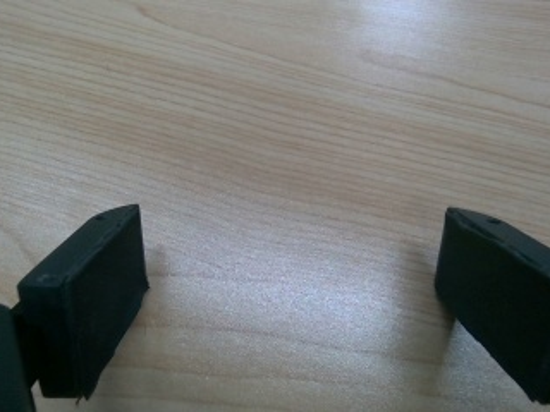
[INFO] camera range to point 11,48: 13.6 cm
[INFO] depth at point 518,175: 12.0 cm
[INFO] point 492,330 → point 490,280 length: 1.0 cm
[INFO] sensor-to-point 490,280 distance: 7.4 cm
